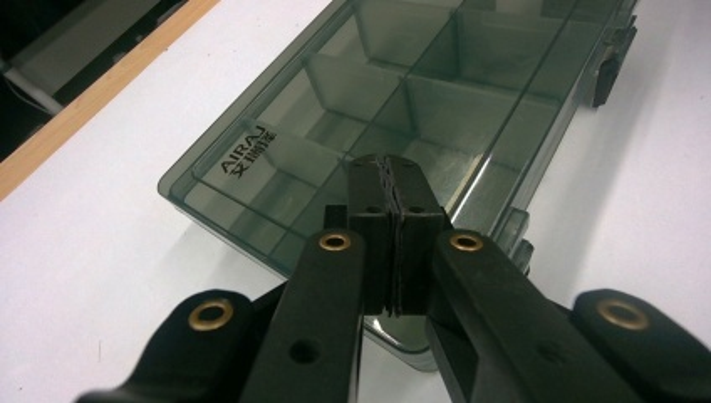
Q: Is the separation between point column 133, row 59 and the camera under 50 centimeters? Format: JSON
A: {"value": true}
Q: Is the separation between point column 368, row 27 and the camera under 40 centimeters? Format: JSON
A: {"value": true}
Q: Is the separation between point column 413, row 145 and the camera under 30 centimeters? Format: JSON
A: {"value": true}
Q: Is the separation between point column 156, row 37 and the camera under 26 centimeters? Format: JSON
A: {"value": false}
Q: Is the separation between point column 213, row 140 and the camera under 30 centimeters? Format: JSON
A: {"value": true}
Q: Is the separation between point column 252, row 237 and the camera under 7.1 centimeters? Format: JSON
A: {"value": false}
